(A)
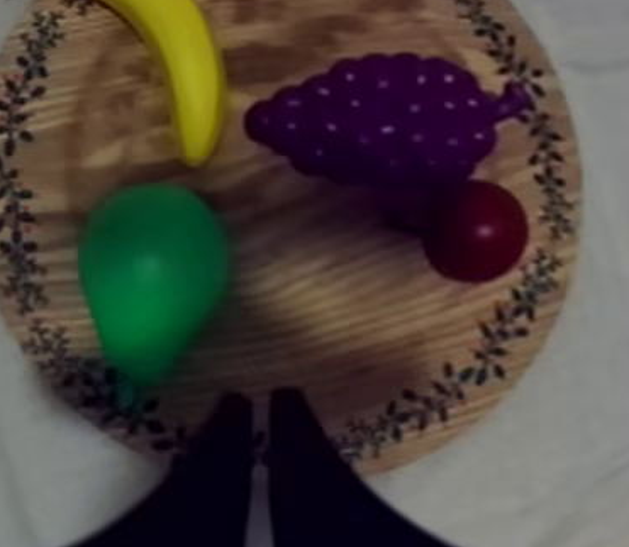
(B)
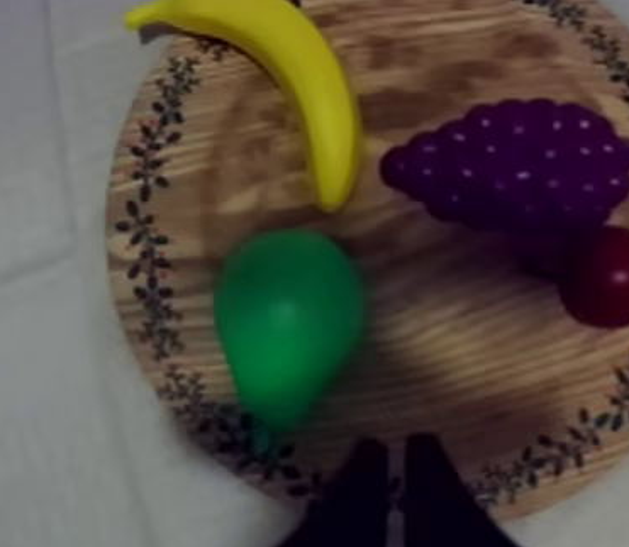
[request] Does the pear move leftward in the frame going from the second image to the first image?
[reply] Yes
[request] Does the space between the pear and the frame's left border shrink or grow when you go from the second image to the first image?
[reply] Shrink
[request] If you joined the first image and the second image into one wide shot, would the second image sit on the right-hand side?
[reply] No
